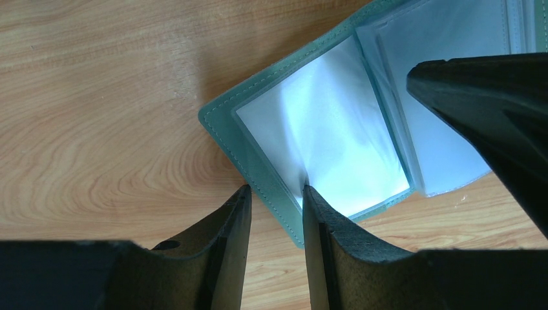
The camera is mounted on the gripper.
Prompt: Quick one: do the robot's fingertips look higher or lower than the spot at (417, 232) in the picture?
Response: The robot's fingertips are higher in the picture.

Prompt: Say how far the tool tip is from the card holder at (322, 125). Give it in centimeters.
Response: My estimate: 4.3 centimeters.

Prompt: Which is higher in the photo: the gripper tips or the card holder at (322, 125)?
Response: In the photo, the card holder at (322, 125) appears higher than the gripper tips.

